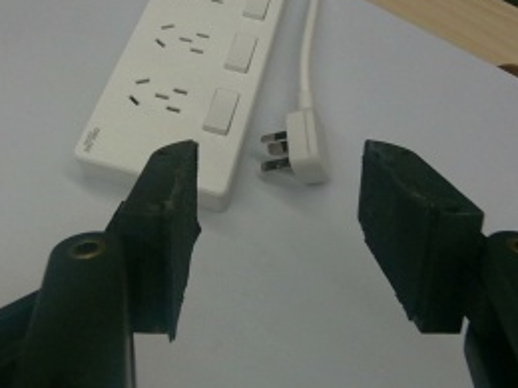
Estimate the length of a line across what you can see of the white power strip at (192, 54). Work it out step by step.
Physical span ≈ 8.4 cm
Opposite edges: (130, 37), (261, 74)
Apparent span = √((261 - 130)² + (74 - 37)²) = 136 px
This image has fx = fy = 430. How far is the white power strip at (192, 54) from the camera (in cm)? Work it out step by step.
Distance from the camera = focal length · physical span / apparent span = 430 · 8.4 / 136 = 26.6 cm
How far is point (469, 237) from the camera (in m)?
0.074
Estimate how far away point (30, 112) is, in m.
0.266
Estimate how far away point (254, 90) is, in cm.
25.0
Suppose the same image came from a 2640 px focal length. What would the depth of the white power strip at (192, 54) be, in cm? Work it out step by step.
Distance from the camera = focal length · physical span / apparent span = 2640 · 8.4 / 136 = 163.1 cm
